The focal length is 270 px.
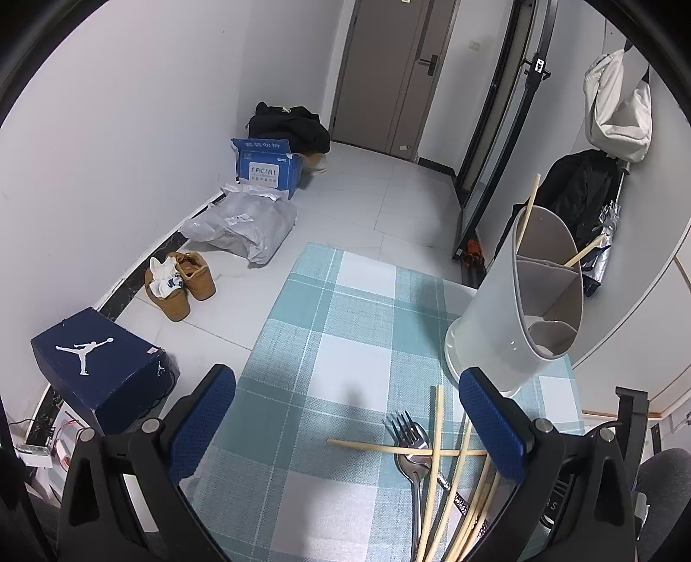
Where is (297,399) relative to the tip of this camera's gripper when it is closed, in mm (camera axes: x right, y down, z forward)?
(-42, 58, 91)

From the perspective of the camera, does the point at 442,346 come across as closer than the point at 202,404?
No

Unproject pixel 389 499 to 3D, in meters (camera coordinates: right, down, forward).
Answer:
(0.037, 0.170, 0.172)

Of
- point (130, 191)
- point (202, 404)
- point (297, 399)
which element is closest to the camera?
point (202, 404)

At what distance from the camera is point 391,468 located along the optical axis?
192 millimetres

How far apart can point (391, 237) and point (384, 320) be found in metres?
0.988

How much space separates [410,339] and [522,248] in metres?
0.156

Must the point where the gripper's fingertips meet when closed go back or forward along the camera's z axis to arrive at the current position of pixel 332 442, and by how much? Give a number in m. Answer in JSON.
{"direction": "forward", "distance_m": 0.070}

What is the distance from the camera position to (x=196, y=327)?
711mm

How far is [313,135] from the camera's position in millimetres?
1093

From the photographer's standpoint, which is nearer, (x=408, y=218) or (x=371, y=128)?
(x=408, y=218)

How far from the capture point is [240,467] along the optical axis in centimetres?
16.9

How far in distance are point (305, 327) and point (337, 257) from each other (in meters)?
0.122

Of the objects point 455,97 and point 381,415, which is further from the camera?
point 455,97

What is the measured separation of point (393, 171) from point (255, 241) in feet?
4.895

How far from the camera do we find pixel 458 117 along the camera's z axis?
1815 mm

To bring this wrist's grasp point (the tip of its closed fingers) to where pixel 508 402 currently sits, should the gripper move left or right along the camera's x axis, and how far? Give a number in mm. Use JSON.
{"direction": "right", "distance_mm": 56}

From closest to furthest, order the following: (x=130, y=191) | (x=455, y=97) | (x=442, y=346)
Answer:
(x=442, y=346)
(x=130, y=191)
(x=455, y=97)

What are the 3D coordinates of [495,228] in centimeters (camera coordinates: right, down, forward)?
(69.2, -30.8, 105.8)

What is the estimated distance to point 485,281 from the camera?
0.734ft

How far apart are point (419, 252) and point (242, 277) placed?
77.8cm

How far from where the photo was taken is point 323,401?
8.85 inches

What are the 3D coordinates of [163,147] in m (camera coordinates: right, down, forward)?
(-0.606, -0.495, 0.635)

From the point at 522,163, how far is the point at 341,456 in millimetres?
1216

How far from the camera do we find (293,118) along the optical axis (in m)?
0.981

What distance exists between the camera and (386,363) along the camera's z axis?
265mm

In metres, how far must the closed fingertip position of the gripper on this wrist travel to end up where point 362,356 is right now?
0.138
